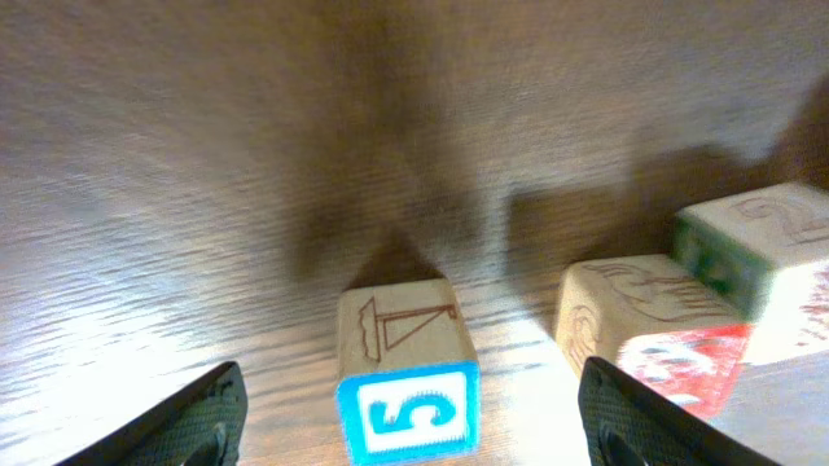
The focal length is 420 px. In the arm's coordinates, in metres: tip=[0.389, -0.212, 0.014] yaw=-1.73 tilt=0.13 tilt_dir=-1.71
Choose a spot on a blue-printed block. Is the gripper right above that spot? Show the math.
Blue-printed block: at (409, 408)
Going straight down, the gripper lands at: (411, 382)
Gap right in the image: about -0.001 m
Gap up in the image: about 0.001 m
Image right, in the arm's axes = (cos(yaw), sin(yaw)) = (cos(-1.73), sin(-1.73)) = (-0.159, -0.987)
Image up, in the arm's axes = (-sin(yaw), cos(yaw)) = (0.987, -0.159)
Move = gap right * image right + gap up * image up = -0.001 * (-0.159, -0.987) + 0.001 * (0.987, -0.159) = (0.001, 0.001) m
New position = tip + move = (0.389, -0.212) + (0.001, 0.001) = (0.390, -0.211) m
Length of the move = sqrt(0.001^2 + 0.001^2) = 0.001 m
Lined up (within 0.02 m)? 0.001 < 0.02, so yes
